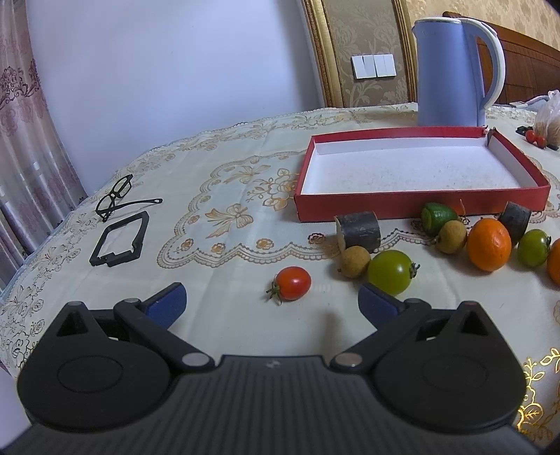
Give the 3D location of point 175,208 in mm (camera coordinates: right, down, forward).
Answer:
(-149, -20, 382)

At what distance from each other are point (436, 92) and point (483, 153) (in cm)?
14.6

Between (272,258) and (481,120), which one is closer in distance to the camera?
(272,258)

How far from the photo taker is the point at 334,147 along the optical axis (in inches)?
15.63

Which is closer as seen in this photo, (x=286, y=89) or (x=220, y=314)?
(x=220, y=314)

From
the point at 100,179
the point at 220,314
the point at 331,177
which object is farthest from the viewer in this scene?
the point at 100,179

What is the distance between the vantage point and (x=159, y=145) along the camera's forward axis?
101.5cm

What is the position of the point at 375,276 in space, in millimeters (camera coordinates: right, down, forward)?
(73, 39, 173)

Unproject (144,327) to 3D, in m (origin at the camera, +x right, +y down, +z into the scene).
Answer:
(-0.042, 0.035, 0.073)

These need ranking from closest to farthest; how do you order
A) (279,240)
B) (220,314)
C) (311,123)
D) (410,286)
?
(410,286), (220,314), (279,240), (311,123)

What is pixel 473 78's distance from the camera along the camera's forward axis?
1.011 feet

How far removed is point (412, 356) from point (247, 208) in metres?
0.285

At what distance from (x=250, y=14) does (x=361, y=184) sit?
2.885 feet

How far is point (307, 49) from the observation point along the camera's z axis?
836 millimetres

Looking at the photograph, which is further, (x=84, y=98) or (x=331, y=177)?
(x=84, y=98)

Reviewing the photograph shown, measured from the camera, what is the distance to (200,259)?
265 mm

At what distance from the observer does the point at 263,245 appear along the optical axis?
0.262 meters

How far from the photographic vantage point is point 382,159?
1.146 feet

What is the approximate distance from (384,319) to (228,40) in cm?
103.9

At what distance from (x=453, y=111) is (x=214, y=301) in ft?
1.589

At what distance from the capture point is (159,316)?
105 millimetres

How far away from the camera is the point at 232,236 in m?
0.285

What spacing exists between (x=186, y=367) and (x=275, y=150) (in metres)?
0.457
